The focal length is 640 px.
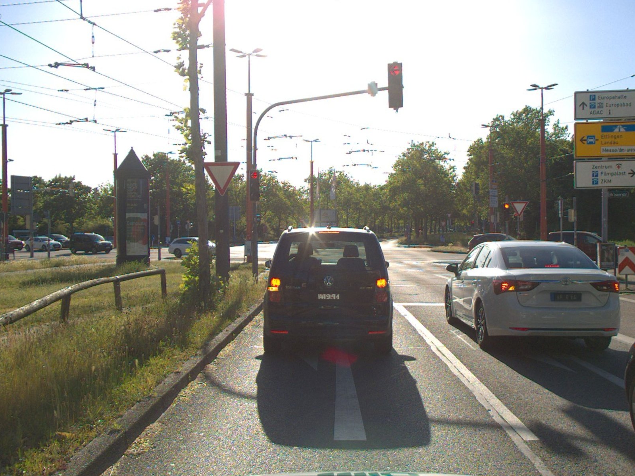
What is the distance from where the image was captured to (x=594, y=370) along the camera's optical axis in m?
7.39

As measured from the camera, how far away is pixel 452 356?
8.28m

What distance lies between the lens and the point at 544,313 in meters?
8.04

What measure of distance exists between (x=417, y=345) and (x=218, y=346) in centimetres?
286

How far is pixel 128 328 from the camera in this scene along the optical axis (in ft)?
26.0

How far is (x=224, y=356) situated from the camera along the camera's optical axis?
8.26 m

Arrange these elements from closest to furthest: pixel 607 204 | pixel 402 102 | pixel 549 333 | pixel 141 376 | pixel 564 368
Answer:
pixel 141 376
pixel 564 368
pixel 549 333
pixel 402 102
pixel 607 204

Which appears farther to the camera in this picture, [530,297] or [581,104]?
[581,104]

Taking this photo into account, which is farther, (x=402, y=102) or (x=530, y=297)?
(x=402, y=102)

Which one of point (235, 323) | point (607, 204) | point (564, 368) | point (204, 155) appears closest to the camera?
point (564, 368)

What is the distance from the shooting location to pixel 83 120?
21.7 metres

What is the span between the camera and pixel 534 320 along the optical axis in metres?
8.02

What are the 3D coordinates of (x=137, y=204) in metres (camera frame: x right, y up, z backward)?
(-8.37, 1.49, -30.10)

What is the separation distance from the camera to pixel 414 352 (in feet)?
28.2

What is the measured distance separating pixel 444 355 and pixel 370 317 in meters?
1.12

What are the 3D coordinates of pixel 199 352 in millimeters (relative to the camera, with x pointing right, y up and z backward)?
(-1406, -1298, -7708)

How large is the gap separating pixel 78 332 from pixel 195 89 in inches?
247

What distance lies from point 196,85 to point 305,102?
574 cm

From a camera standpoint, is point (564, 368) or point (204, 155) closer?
point (564, 368)

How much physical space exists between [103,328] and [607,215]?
2862 inches

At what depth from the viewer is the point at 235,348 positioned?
8.81 meters

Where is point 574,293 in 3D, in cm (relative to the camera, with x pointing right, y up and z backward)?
(329, -68, -814)

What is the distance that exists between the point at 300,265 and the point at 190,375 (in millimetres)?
3461
